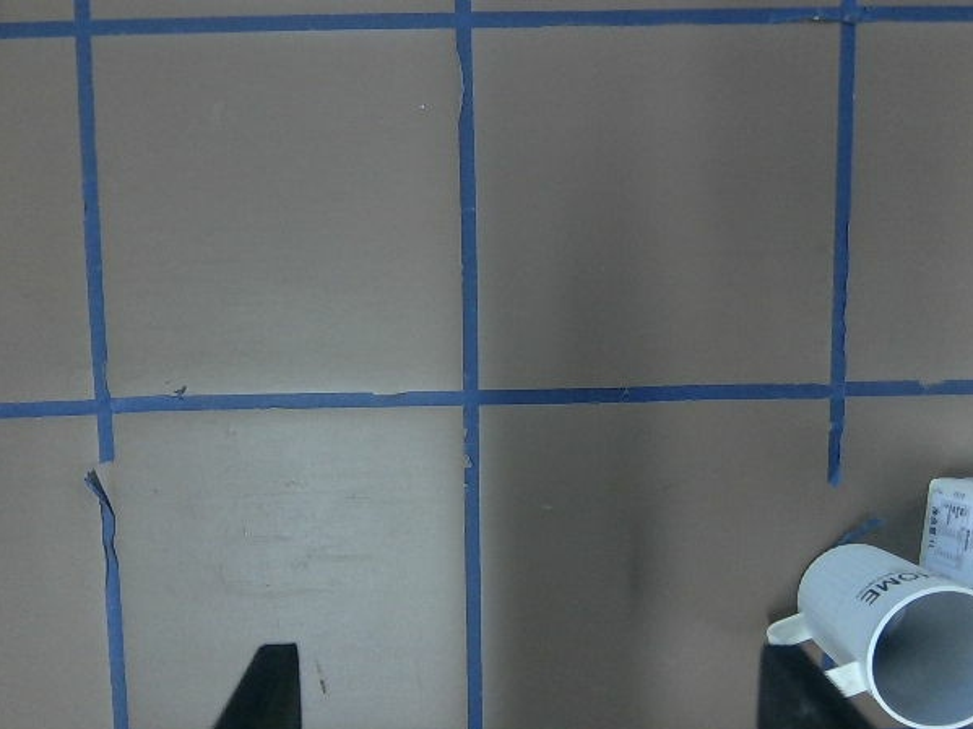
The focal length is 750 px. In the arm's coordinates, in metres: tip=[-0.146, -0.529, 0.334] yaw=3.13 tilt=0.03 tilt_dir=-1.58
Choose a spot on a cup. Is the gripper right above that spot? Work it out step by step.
Cup: at (886, 601)
Going straight down, the gripper lands at: (485, 440)
Error right in the image: about 0.224 m
Error up in the image: about -0.081 m
Image right, in the arm's axes = (cos(yaw), sin(yaw)) = (cos(3.13), sin(3.13)) = (-1.000, 0.012)
Image up, in the arm's axes = (-sin(yaw), cos(yaw)) = (-0.012, -1.000)
Move = error right * image right + error up * image up = 0.224 * (-1.000, 0.012) + (-0.081) * (-0.012, -1.000) = (-0.223, 0.084) m
Target = tip + move = (-0.146, -0.529) + (-0.223, 0.084) = (-0.369, -0.445) m
Length of the move = sqrt((-0.223)^2 + 0.084^2) = 0.238 m
Lined up (within 0.02 m)? 0.238 >= 0.02, so no
